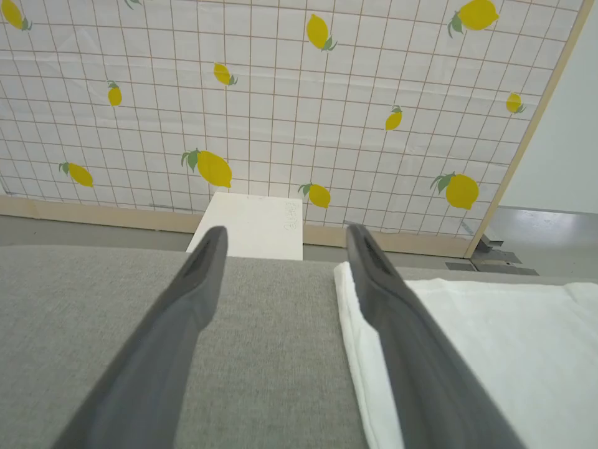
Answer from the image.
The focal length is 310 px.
Between point column 413, row 73 and point column 72, row 161, what's closest to the camera?
A. point column 413, row 73
B. point column 72, row 161
A

At what distance from the camera does point column 531, row 173 appear?
A. 460 mm
B. 1951 mm
C. 947 mm
D. 223 mm
C

distance from camera to point column 465, row 75?
A. 610 mm
B. 409 mm
C. 274 mm
A

Tell me how far it is between point column 72, row 161 and point column 413, row 73.
A. 117 mm
B. 222 mm
C. 421 mm
D. 797 mm
D

How much is the distance from point column 309, row 135 to point column 531, row 173?
A. 334 mm
B. 155 mm
C. 723 mm
D. 1565 mm
C

What's the straight distance from point column 384, row 180 over to point column 185, row 189?
A. 820 mm
B. 2313 mm
C. 488 mm
D. 1377 mm
C

Is the camera more than 2000 mm away from point column 185, row 189?
A. No
B. Yes
A

